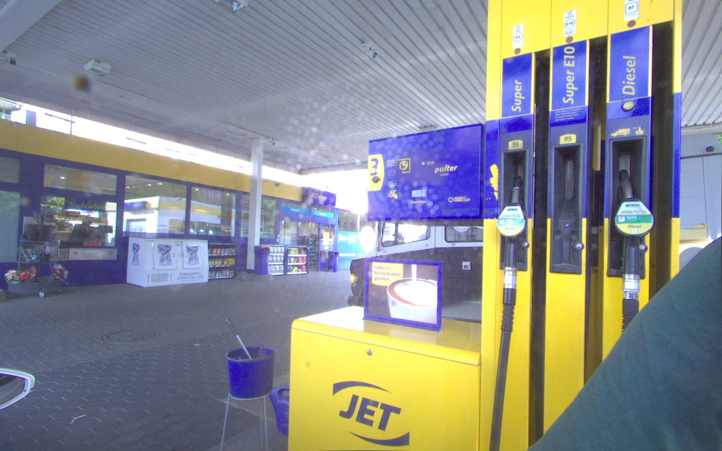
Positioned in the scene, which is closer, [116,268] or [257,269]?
[116,268]

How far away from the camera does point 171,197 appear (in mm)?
15668

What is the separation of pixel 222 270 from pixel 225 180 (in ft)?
9.41

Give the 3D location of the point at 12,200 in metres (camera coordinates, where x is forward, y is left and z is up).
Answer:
(7.99, 7.54, 0.67)

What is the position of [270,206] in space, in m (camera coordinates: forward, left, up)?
(17.87, 4.41, 1.19)

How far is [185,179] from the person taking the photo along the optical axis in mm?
11074

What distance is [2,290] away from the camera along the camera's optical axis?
6852mm

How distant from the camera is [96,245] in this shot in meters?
9.29

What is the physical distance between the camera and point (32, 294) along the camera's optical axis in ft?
24.6

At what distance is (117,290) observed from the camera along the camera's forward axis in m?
8.67

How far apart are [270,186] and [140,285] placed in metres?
5.82

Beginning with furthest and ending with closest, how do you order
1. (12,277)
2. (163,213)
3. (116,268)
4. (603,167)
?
(163,213), (116,268), (12,277), (603,167)

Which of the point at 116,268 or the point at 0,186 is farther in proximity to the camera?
the point at 116,268

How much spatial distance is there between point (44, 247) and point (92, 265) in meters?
1.49

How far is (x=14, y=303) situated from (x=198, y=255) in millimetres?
4201

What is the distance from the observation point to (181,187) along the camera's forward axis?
1241 centimetres

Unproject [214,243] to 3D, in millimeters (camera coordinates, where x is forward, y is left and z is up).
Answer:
(11605, 4613, -329)

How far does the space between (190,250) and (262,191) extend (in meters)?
3.25

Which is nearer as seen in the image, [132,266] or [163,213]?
[132,266]

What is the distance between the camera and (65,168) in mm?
9604

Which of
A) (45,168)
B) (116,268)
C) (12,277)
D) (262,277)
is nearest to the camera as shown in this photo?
(12,277)

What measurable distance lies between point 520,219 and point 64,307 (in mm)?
8299

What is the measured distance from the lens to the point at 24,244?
7363mm
